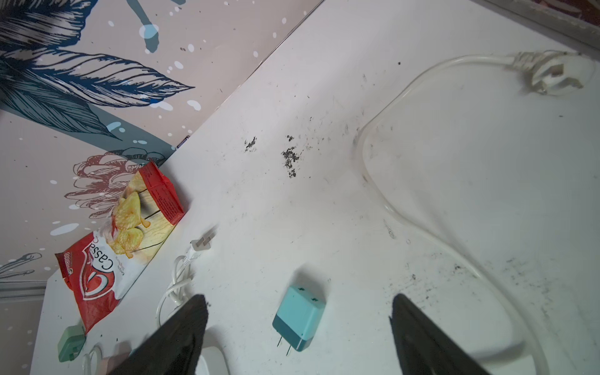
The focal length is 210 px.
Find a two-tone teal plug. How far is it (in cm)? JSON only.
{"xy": [299, 320], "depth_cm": 21.1}
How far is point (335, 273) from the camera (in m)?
0.23
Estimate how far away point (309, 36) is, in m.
0.37
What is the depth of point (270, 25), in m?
0.40
